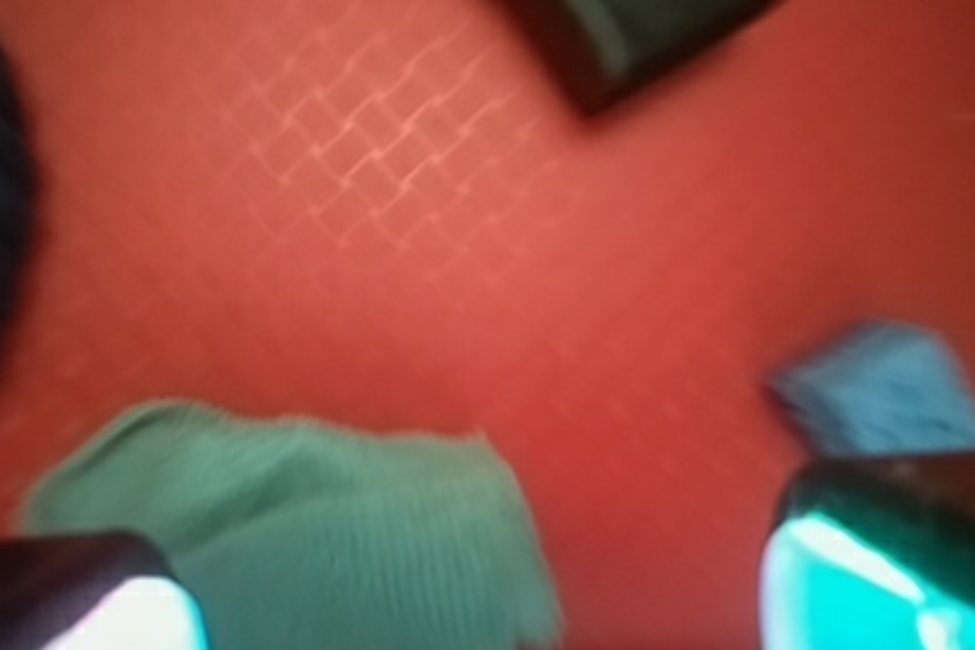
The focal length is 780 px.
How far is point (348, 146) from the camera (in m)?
0.149
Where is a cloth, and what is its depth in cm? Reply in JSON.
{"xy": [371, 571], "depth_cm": 12.0}
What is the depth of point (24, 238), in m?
0.135
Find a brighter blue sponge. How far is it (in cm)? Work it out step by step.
Position in the image: (887, 395)
Edge pixels: (780, 396), (969, 384)
Apparent size = √((969 − 780)² + (396 − 384)²) = 189 px
Real size ≈ 3.6 cm
Distance from the camera = focal length × real size / apparent size = 780 × 3.6 / 189 = 14.9 cm
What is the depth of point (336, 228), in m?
0.148
